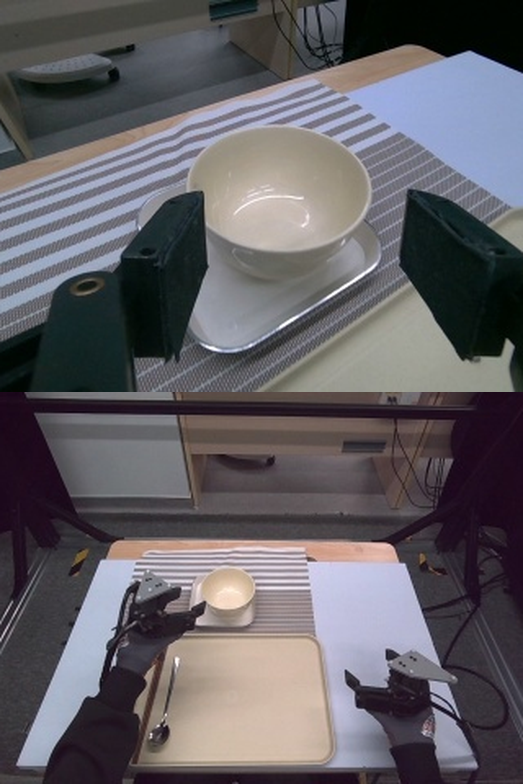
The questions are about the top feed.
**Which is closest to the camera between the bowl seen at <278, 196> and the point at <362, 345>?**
the point at <362, 345>

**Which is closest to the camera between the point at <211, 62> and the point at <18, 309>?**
the point at <18, 309>

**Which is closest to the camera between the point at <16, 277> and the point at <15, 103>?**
the point at <16, 277>

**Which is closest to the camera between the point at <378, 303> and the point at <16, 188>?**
the point at <378, 303>

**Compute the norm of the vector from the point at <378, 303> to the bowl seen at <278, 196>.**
approx. 113 millimeters

